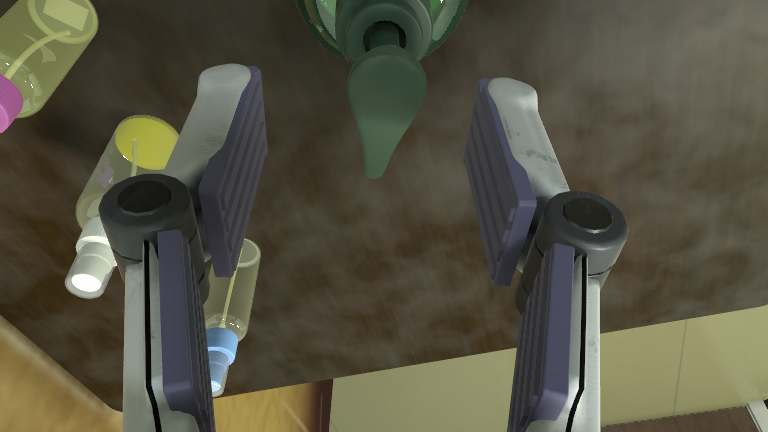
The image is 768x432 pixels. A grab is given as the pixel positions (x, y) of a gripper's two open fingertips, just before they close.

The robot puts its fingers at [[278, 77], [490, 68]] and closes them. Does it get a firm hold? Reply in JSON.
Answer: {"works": true}

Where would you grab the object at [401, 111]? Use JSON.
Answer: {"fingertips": [[315, 74], [453, 69]]}

